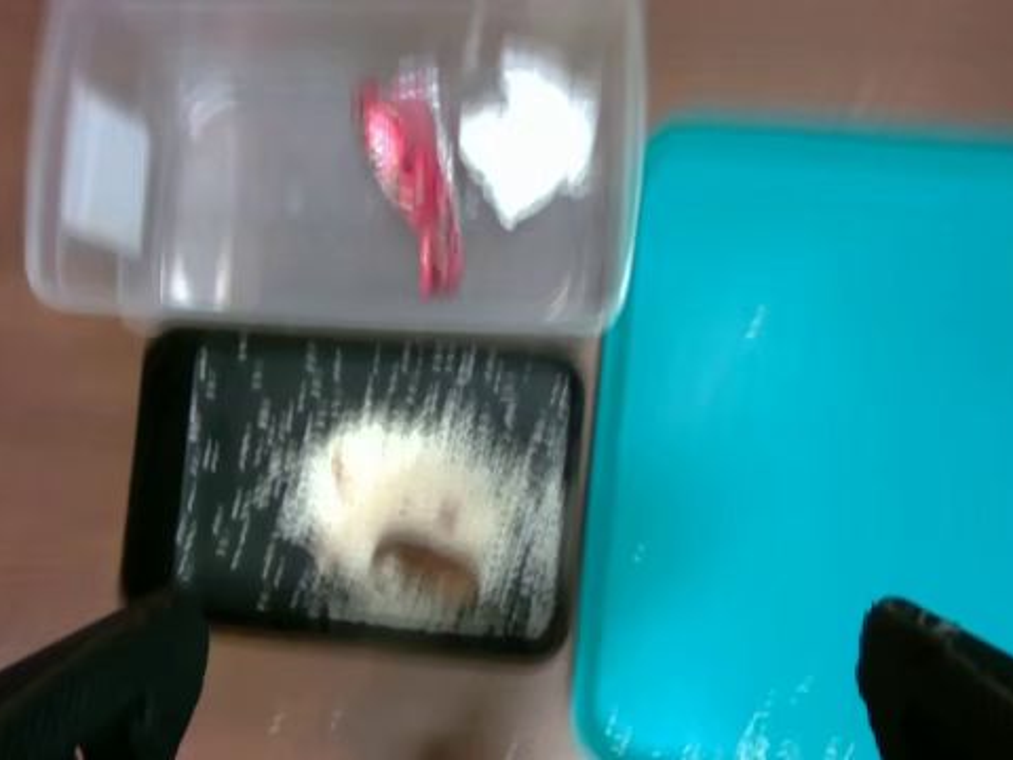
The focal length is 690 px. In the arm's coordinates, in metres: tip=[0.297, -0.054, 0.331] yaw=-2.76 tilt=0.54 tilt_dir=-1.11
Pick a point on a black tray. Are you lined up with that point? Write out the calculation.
Black tray: pixel (207, 552)
Spot straight below the gripper: (557, 478)
Error right in the picture ≈ -0.225 m
Error up in the picture ≈ -0.051 m
Picture right, in the arm's axes = (cos(yaw), sin(yaw)) = (cos(-2.76), sin(-2.76)) = (-0.928, -0.372)
Picture up, in the arm's axes = (-sin(yaw), cos(yaw)) = (0.372, -0.928)
Move = error right × picture right + error up × picture up = -0.225 × (-0.928, -0.372) + (-0.051) × (0.372, -0.928) = (0.190, 0.131) m
Target = tip + move = (0.297, -0.054) + (0.190, 0.131) = (0.487, 0.077) m
Length of the move = √(0.190² + 0.131²) = 0.231 m
Lined up (within 0.02 m)? 0.231 ≥ 0.02, so no
